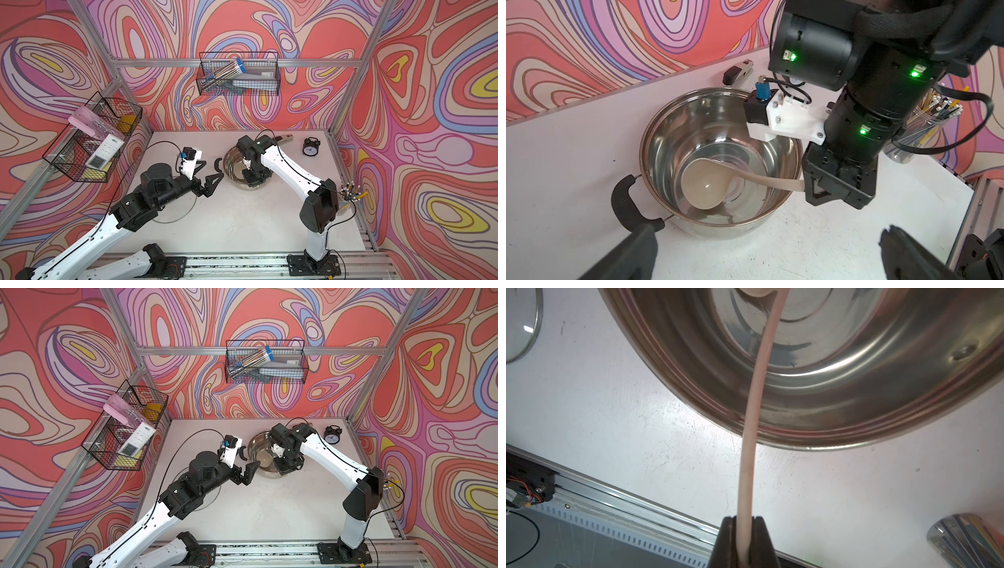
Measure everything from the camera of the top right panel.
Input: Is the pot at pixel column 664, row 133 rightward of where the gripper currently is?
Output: No
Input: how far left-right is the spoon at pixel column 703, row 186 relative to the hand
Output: 4.3 inches left.
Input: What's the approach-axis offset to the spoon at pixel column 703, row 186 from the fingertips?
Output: Looks like 9.0 inches.
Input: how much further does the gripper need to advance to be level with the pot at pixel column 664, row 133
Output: Something like 11.2 inches.
